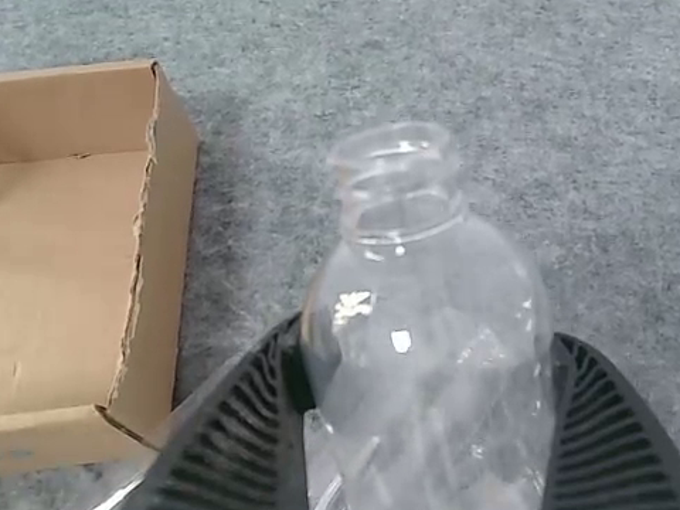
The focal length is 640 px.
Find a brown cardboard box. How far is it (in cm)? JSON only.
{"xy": [92, 145], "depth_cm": 30.8}
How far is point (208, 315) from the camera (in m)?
0.269
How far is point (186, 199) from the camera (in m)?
0.290
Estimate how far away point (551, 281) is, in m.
0.268
